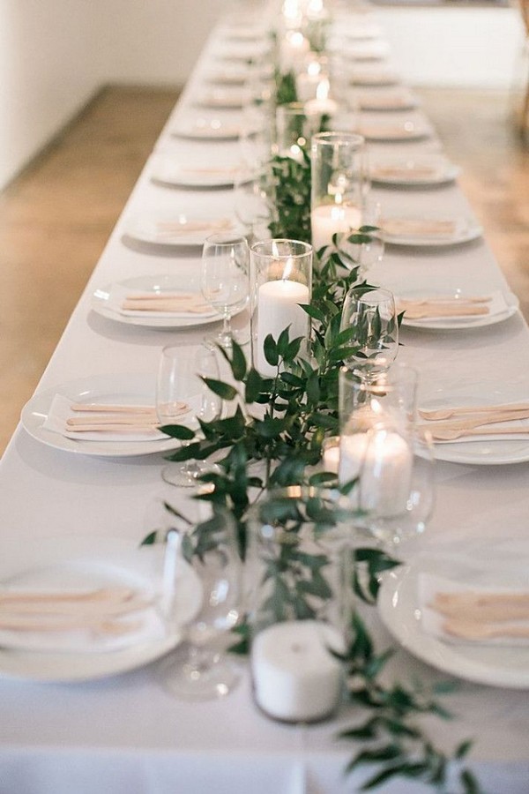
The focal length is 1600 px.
For the short glass votive holder located at column 300, row 602 versus the empty glass located at column 210, row 605, the larger object is the short glass votive holder.
The physical width of the short glass votive holder located at column 300, row 602 comes out to 0.3 feet.
The real-world width of the empty glass located at column 210, row 605 is close to 0.3 feet.
The range from the camera to the folded napkin located at column 102, row 423 is 7.3 feet.
